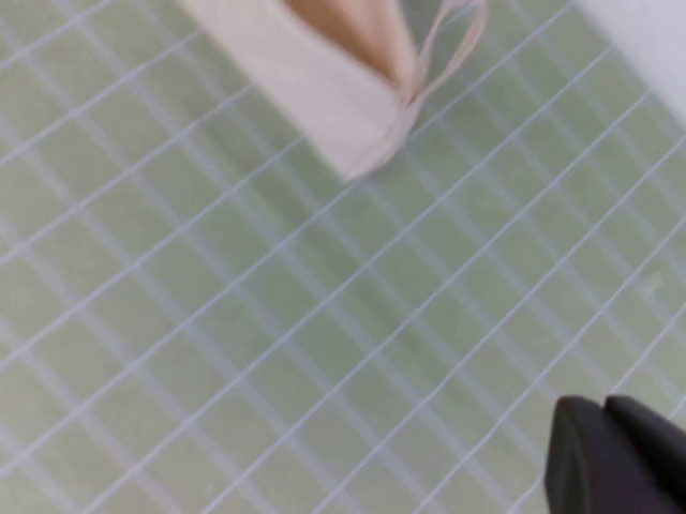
### Depth ordering question: the spot at pixel (25, 487) in front of the spot at pixel (628, 145) relative to the camera?
yes

### How far back from the lens is the spot at pixel (214, 321) (inches)?
16.0 inches

### Tell me the distance from the viewpoint to the spot at pixel (72, 316). I need it in inches.
15.1 inches

### I want to know how far the spot at pixel (628, 145) is from the spot at pixel (90, 51). I need it in inches.
16.2 inches

### What's the z-distance of the spot at pixel (220, 237) from the camera (inches)?
16.4 inches

### What's the range from the camera to the spot at pixel (17, 393) (inches)?
14.5 inches

